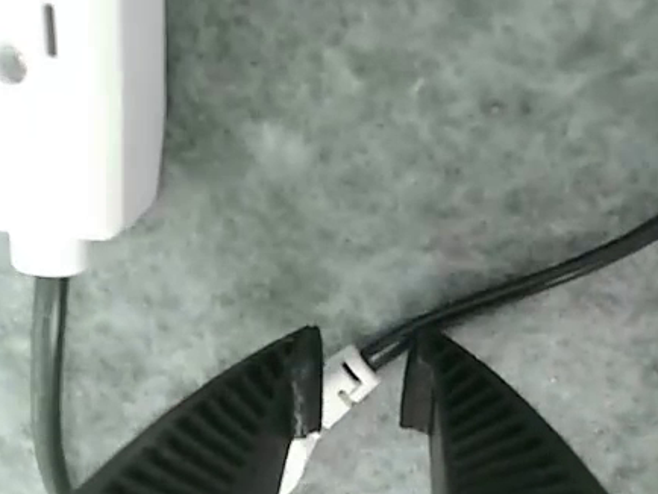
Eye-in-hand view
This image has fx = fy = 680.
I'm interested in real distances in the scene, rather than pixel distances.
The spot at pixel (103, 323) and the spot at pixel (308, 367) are 4.2 cm apart.
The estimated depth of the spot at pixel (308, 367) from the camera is 11.6 cm.
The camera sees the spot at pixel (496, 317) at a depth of 12.1 cm.
